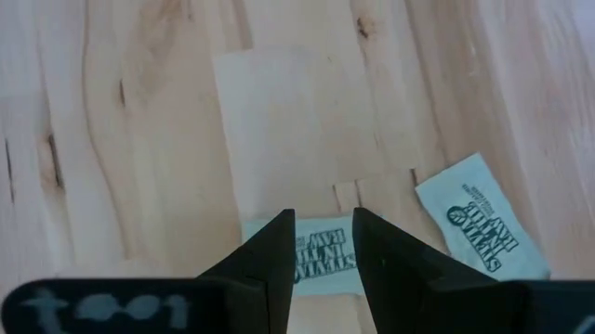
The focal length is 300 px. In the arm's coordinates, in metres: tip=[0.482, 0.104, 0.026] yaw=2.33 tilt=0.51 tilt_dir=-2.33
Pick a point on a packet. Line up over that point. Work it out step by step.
Packet: at (323, 257)
Going straight down, the gripper lands at: (324, 221)
Offset right in the picture: about 0.000 m
Offset up in the picture: about -0.015 m
Picture right, in the arm's axes = (cos(yaw), sin(yaw)) = (cos(2.33), sin(2.33)) = (-0.688, 0.725)
Picture up, in the arm's axes = (-sin(yaw), cos(yaw)) = (-0.725, -0.688)
Move = offset right * picture right + offset up * picture up = 0.000 * (-0.688, 0.725) + (-0.015) * (-0.725, -0.688) = (0.011, 0.010) m
Target = tip + move = (0.482, 0.104) + (0.011, 0.010) = (0.493, 0.114) m
Length of the move = sqrt(0.011^2 + 0.010^2) = 0.015 m
Already lined up (within 0.02 m)? 0.015 < 0.02, so yes
